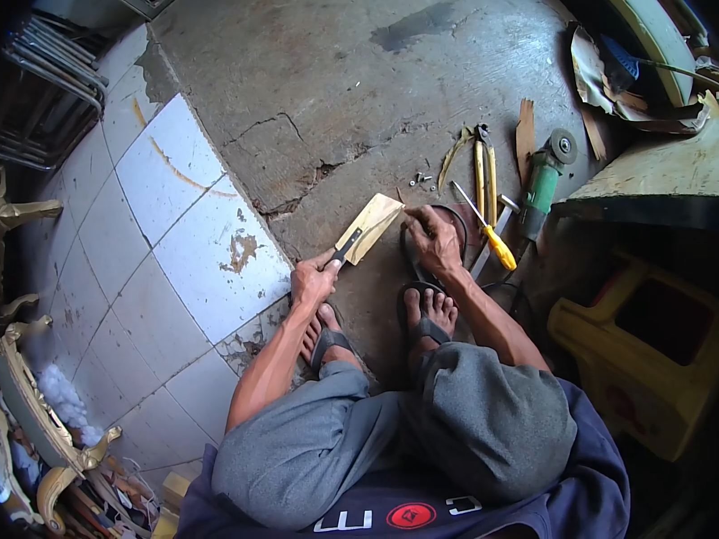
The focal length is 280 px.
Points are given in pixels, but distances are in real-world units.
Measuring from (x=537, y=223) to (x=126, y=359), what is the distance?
3.897 feet

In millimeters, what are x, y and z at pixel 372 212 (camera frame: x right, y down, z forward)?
(24, -109, 519)

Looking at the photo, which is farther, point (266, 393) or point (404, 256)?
point (404, 256)

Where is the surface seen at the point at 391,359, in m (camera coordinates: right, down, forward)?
(0.074, 0.209, 0.615)

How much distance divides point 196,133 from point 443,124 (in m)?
0.552

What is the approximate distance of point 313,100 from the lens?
49.6 cm

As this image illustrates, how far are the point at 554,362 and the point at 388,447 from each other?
517 mm

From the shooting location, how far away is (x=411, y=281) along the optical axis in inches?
22.58

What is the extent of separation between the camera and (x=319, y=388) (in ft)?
1.238

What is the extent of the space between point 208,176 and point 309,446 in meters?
0.560

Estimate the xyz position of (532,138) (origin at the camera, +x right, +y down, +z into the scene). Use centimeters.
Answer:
(39.0, -29.9, 48.3)

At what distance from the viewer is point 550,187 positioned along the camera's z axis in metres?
0.458

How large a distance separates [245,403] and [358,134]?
20.71 inches

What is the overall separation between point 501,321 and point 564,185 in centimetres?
42.6

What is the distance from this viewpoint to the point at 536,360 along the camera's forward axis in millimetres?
333

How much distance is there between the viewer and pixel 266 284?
0.567 metres

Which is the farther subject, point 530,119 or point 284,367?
point 530,119

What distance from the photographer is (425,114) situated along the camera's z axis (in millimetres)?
497

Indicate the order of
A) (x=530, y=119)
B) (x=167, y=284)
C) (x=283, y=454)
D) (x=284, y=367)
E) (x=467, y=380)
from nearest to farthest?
(x=283, y=454)
(x=467, y=380)
(x=284, y=367)
(x=530, y=119)
(x=167, y=284)

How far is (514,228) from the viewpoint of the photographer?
1.724 ft

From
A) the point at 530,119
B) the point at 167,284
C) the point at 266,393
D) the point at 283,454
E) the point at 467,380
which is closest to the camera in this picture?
the point at 283,454

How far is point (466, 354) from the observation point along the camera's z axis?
0.273 metres

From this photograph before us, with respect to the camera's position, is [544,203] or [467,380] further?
[544,203]
